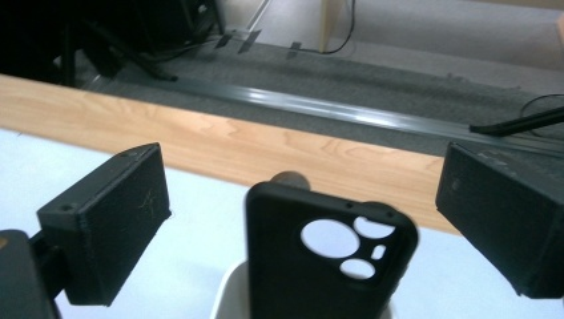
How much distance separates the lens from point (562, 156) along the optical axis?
1072 millimetres

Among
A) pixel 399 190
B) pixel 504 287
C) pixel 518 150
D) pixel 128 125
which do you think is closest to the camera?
pixel 504 287

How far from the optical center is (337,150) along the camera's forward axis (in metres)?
0.353

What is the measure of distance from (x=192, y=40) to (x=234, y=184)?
1367 mm

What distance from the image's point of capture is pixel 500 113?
1.184 m

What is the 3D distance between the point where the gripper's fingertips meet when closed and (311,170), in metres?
0.229

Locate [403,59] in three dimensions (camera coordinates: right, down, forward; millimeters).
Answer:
(594, -487, 1400)

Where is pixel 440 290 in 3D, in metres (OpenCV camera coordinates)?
(0.134, 0.110, 0.241)

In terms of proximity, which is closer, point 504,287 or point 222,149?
point 504,287

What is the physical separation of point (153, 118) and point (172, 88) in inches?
41.92

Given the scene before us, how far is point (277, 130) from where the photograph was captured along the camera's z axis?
37.5cm

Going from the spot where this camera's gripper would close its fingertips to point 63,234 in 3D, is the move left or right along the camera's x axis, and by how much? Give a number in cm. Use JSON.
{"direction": "left", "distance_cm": 5.4}

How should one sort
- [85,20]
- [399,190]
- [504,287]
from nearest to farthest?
[504,287] → [399,190] → [85,20]

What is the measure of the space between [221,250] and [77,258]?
220 mm

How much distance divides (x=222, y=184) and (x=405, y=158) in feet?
0.700

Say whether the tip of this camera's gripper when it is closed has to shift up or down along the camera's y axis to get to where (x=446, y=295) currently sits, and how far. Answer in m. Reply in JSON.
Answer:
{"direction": "down", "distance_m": 0.107}

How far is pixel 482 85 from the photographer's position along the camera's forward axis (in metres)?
1.274

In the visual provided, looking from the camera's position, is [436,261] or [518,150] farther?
[518,150]

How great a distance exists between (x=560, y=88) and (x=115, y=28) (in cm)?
196.9

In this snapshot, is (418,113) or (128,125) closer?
(128,125)

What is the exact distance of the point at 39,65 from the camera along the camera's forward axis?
48.15 inches

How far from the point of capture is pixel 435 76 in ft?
4.333

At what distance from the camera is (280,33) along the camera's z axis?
156.9 cm

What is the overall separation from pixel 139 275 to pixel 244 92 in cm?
113.5

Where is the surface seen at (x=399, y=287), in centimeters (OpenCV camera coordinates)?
(10.1, 11.0, 24.5)

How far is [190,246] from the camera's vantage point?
0.276 meters

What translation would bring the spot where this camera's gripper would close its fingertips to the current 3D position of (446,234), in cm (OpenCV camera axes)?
(14.4, 6.4, 15.5)
